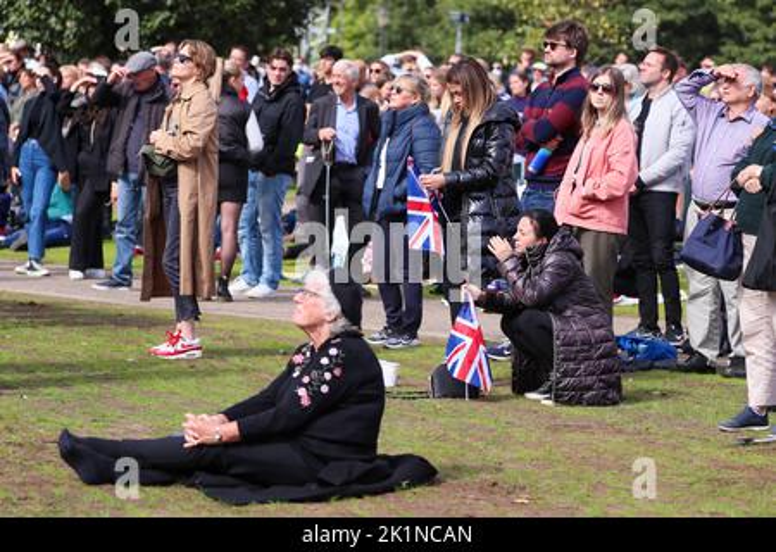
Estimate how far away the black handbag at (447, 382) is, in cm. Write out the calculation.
Edges: (429, 390), (479, 390)
Physical size ≈ 31.7 cm
Size in pixels = 479 - 429 = 50 px
Focal length ≈ 2000 px
Distance = focal length · physical size / size in pixels = 2000 · 31.7 / 50 = 1268.0 cm
